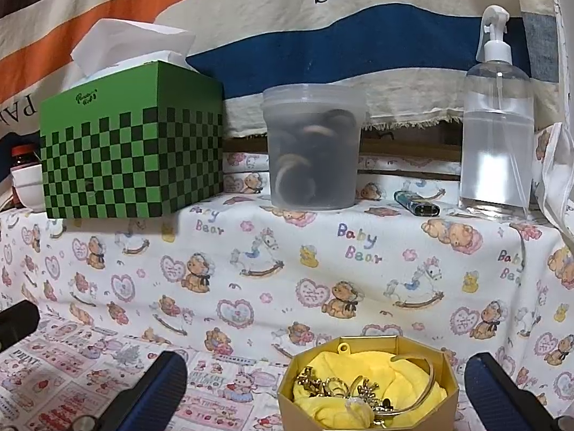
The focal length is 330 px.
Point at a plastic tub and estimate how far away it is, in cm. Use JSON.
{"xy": [316, 123], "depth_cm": 24.4}
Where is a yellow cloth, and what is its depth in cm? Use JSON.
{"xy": [402, 382], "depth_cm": 23.9}
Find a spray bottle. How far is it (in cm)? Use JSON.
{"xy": [497, 156], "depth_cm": 25.8}
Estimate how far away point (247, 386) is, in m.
0.26
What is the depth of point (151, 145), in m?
0.23
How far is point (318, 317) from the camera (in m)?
0.28
